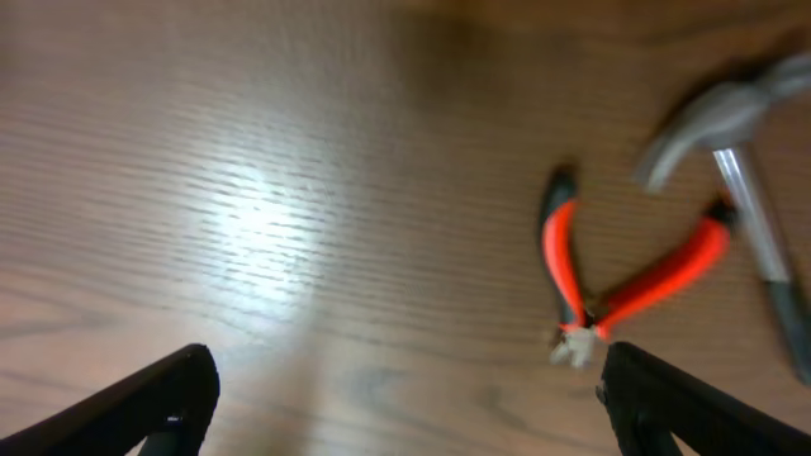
Q: left or right for the metal hammer @ (740, 164)
A: right
Q: Tell me how much farther the gripper must advance to line up with the pliers @ (560, 255).
A: 9.2 cm
Q: Does the end effector need a leftward or rightward shift to align with the pliers @ (560, 255)?
A: right
Q: remaining TCP advance to the metal hammer @ (740, 164)?
A: 9.7 cm
